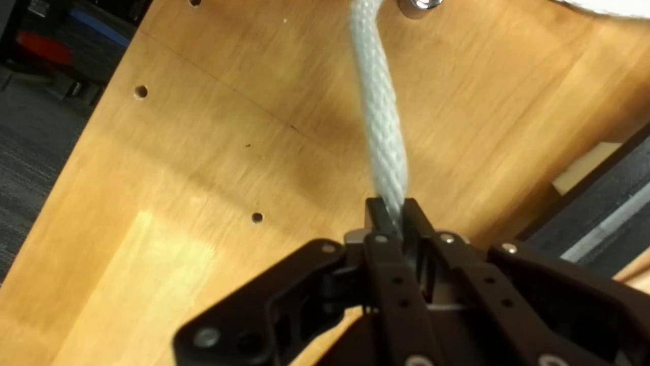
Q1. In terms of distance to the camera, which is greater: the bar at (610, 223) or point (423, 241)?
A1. The bar at (610, 223).

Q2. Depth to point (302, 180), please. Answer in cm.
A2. 30.7 centimetres.

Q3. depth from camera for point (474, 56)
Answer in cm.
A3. 29.0 centimetres.

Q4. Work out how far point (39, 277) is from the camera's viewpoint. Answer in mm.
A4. 315 millimetres.

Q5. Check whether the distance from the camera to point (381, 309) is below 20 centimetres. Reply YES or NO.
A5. YES.

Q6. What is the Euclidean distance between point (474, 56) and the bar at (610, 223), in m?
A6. 0.165 metres.

